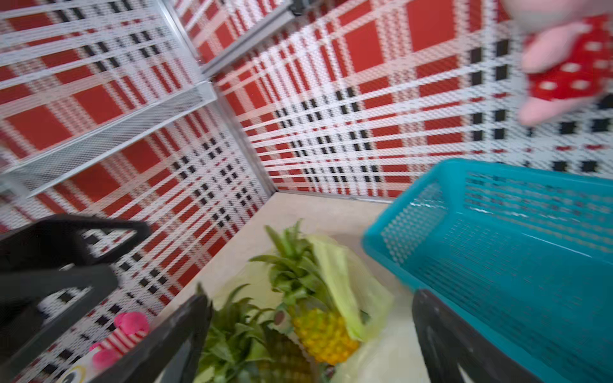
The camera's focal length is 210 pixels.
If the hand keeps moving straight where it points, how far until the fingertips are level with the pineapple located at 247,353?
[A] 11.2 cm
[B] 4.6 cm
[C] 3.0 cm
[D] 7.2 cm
D

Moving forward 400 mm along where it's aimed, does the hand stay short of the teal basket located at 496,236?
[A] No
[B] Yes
A

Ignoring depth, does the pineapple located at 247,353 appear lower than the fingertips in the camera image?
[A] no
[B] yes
B

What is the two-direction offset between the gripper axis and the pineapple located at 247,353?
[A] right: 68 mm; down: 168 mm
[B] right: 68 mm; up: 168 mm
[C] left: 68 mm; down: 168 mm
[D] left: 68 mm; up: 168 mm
C

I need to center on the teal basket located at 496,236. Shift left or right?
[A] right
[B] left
A

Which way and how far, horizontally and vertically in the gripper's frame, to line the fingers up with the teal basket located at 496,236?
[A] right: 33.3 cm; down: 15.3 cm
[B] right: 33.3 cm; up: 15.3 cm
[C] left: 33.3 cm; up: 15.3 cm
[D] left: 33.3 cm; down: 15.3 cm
A

